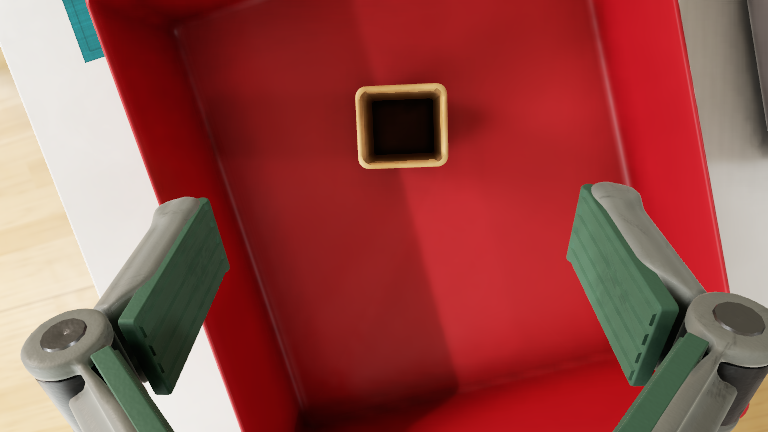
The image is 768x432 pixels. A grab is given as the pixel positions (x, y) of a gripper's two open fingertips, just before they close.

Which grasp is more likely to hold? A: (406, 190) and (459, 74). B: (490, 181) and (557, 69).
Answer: A

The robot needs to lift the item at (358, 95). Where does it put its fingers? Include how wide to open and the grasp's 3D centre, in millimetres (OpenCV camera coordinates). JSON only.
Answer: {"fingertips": [[344, 128], [462, 125]], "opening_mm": 72, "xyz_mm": [12, -54, 301]}

